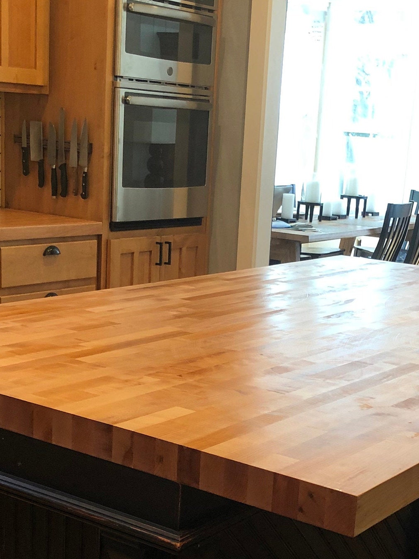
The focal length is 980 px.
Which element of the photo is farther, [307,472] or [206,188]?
[206,188]

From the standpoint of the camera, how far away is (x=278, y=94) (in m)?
4.77

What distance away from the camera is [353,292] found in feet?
8.47

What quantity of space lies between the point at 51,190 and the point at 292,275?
1898mm

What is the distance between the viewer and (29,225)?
3977 mm

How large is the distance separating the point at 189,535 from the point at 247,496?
21 cm

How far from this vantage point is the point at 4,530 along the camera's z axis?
1.62 meters

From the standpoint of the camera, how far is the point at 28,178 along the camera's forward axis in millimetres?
4544

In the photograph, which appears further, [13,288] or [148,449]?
[13,288]

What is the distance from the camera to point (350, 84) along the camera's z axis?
30.3ft

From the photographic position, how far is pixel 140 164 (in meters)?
4.42

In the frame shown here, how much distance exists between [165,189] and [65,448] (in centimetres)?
321

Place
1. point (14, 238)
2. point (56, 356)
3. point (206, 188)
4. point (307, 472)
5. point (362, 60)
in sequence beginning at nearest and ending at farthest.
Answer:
point (307, 472) < point (56, 356) < point (14, 238) < point (206, 188) < point (362, 60)

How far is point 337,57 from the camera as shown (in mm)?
9054

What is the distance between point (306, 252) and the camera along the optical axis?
7.04 metres

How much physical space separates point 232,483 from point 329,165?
324 inches

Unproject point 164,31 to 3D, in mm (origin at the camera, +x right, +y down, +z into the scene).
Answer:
(-193, -1060, 4453)

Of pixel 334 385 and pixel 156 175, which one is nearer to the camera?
pixel 334 385

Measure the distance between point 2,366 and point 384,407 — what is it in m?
0.59

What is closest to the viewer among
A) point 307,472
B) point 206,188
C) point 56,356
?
point 307,472

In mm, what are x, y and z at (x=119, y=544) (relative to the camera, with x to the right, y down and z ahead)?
(-130, 380, 1382)

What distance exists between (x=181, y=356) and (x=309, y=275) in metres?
1.22

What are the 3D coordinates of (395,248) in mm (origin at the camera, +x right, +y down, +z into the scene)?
(1123, -182, 5984)
